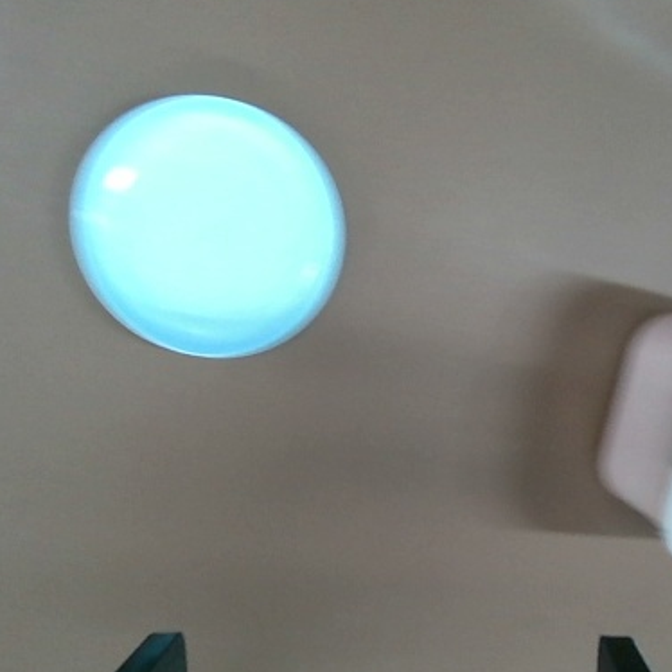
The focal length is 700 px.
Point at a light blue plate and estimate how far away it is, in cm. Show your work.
Position in the image: (207, 223)
Opposite edges: (70, 226), (344, 226)
Size in pixels = 344 - 70 = 274 px
Actual size ≈ 19.2 cm
Distance = focal length * actual size / size in pixels = 700 * 19.2 / 274 = 49.1 cm
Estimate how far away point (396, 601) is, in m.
0.669
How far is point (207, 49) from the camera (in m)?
0.492
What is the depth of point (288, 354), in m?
0.569
